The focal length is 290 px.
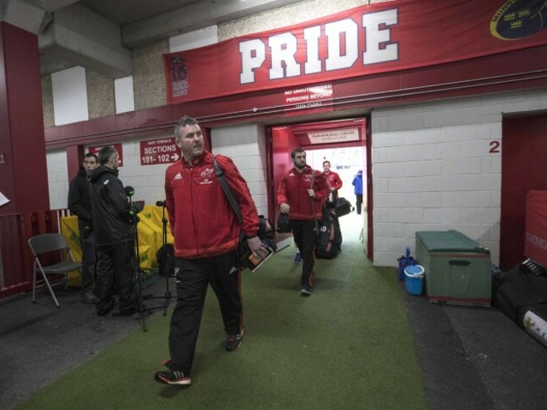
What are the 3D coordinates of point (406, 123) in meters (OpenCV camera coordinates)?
(1.78, -1.09, 3.93)

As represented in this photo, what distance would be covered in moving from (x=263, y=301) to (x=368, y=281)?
1368 mm

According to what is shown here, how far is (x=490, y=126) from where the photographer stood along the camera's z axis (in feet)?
11.8

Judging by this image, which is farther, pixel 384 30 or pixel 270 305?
pixel 384 30

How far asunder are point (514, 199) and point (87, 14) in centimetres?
682

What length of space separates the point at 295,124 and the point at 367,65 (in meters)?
1.41

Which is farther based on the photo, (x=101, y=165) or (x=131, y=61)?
(x=131, y=61)

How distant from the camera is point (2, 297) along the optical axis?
347 cm

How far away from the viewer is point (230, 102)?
4666mm

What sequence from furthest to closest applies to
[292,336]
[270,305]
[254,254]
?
[270,305], [292,336], [254,254]

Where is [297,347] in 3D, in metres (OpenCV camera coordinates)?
(0.19, 1.10, 2.28)

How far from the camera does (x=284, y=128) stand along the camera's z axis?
230 inches

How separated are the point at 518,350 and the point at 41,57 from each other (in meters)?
8.15

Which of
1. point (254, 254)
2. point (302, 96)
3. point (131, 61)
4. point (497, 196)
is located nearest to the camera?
point (254, 254)

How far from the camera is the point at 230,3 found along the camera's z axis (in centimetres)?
444

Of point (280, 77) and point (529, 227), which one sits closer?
point (529, 227)

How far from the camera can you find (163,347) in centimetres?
234

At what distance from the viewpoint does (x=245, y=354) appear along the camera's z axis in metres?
2.19

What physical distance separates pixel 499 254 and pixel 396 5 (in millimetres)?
3430

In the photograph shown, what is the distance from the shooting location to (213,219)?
6.26 ft

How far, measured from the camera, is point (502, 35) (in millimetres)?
3404

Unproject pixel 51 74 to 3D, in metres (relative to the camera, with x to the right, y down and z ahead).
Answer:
(-4.68, -2.75, 6.23)

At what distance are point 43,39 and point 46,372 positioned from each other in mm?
4579
